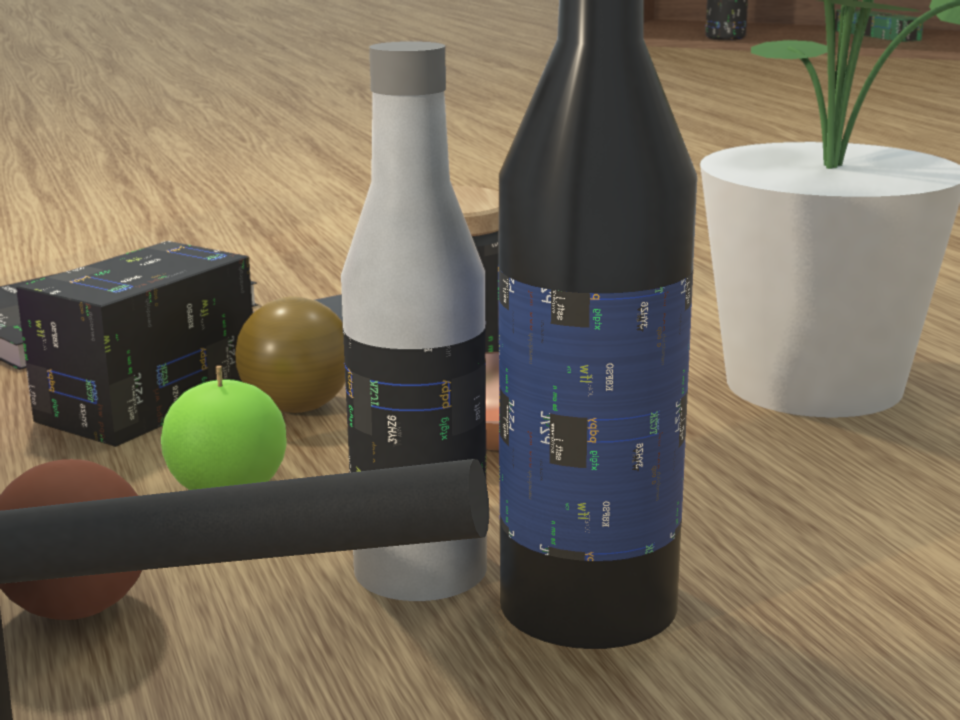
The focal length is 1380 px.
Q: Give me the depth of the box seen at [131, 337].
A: 74.8 cm
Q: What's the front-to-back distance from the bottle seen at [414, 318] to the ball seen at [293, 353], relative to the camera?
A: 20.9 cm
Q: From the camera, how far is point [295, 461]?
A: 73.4 cm
